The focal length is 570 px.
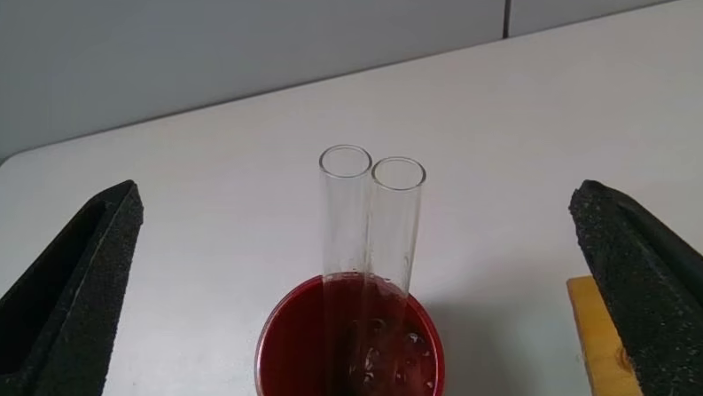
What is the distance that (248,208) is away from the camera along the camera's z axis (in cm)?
37.8

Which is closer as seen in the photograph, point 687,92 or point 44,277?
point 44,277

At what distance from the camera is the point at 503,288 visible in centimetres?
33.1

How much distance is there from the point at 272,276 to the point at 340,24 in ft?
0.523

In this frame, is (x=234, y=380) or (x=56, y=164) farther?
(x=56, y=164)

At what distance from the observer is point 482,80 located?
14.74 inches

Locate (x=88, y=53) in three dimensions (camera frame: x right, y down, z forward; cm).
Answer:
(-15.7, -8.6, 33.2)

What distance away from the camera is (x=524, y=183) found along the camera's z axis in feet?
1.143

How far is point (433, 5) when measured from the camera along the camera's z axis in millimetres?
338

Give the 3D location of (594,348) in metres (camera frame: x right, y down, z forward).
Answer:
(0.125, 0.078, 0.302)

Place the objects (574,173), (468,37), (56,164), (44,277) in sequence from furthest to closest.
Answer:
(56,164), (468,37), (574,173), (44,277)

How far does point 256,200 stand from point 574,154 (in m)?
0.199

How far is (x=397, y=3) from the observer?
1.088 ft

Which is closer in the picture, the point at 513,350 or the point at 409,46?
the point at 513,350

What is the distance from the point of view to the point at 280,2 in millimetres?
315

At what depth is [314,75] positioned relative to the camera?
391 mm

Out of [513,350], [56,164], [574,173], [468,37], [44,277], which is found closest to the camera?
[44,277]

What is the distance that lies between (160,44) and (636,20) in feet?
0.955

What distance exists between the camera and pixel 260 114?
1.309 feet

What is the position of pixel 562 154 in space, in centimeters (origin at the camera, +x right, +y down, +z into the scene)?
(12.5, -2.5, 34.9)

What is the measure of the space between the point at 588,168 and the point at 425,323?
163 mm

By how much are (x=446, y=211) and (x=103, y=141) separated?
10.16 inches

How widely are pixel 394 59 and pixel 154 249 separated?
0.207m
